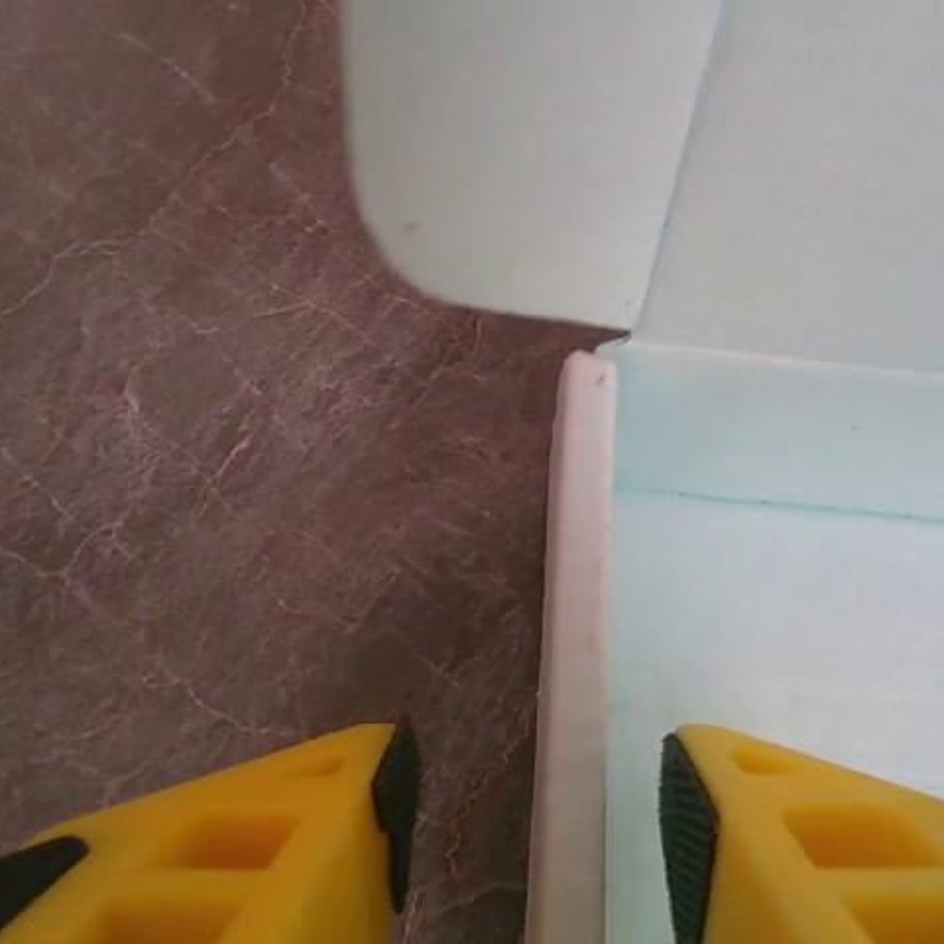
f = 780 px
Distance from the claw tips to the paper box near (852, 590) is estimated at 7.2 centimetres.
